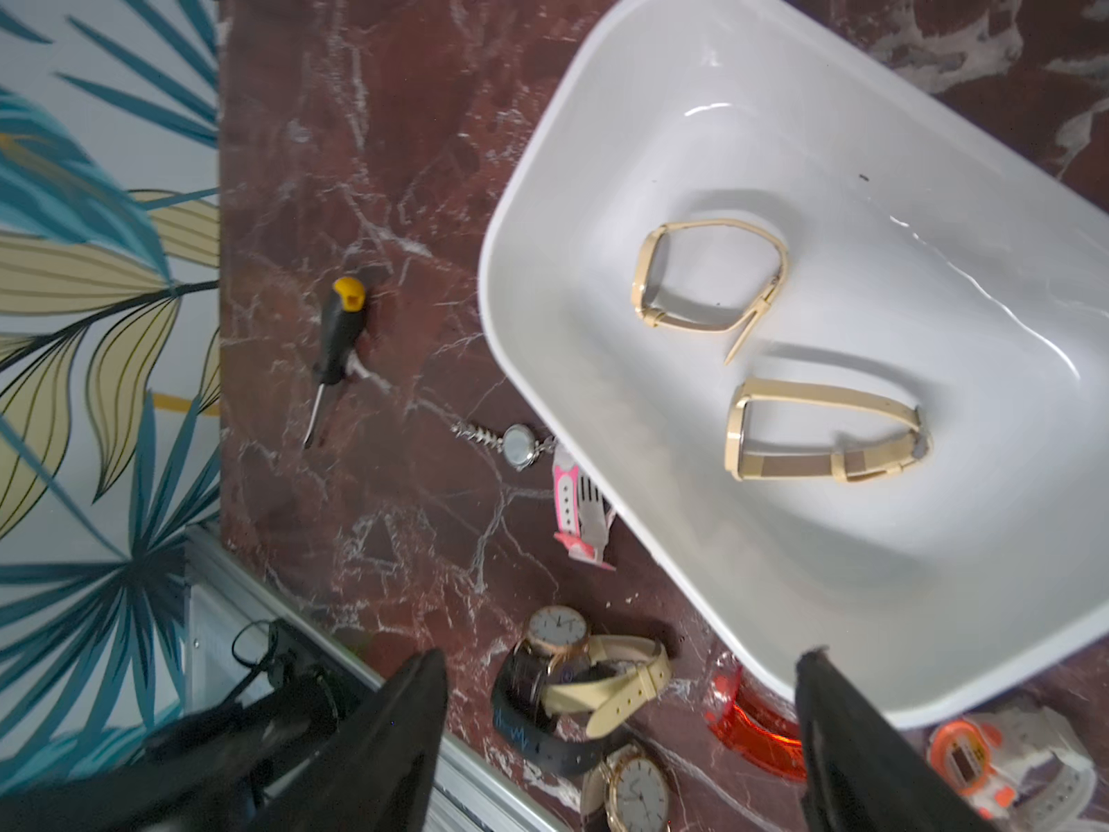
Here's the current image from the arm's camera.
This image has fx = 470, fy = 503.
Operator: Pretend the robot grabs the beige watch at (852, 466) and brings it to the gold-cased watch at (653, 316). Does the gripper carry it left or right in the frame?
Robot: left
Operator: Looking at the frame, which way is the beige watch at (852, 466) from the gold-cased watch at (653, 316), up or down?
Robot: down
